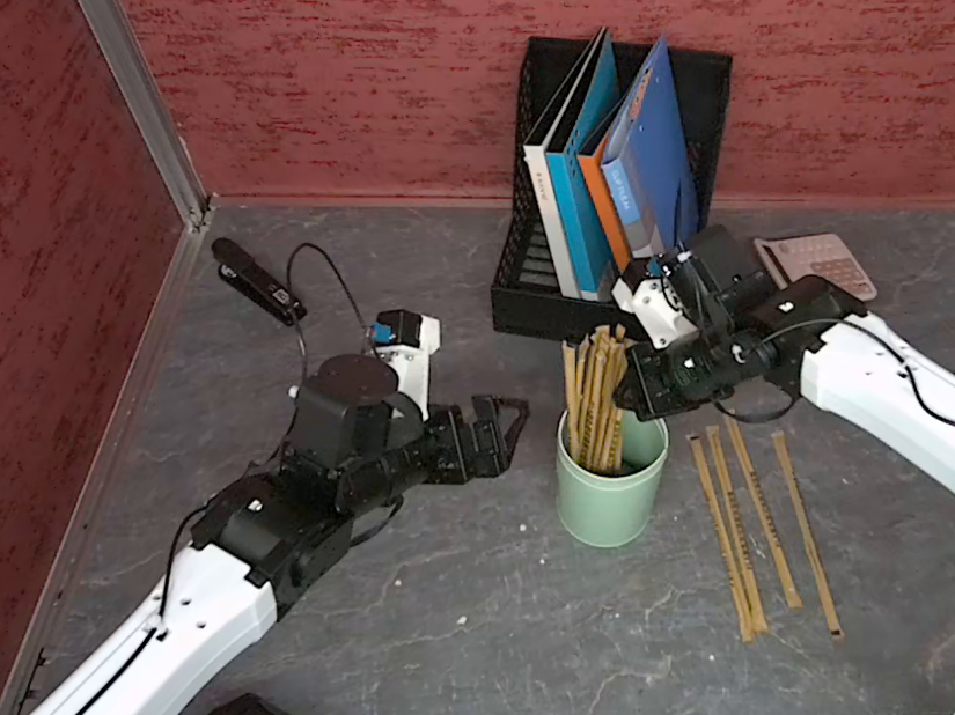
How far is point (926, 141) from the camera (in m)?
1.17
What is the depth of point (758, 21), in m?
1.02
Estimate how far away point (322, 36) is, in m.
1.05
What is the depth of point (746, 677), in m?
0.83
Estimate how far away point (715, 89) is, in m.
1.03
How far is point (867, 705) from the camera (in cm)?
81.4
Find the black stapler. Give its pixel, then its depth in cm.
(237, 270), 110.9 cm
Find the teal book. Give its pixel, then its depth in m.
(578, 227), 0.924 m
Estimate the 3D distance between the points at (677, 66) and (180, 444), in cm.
75.3
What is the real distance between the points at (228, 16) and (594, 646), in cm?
84.1
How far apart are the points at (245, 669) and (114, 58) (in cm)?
73.3
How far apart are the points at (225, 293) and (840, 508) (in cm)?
82.2
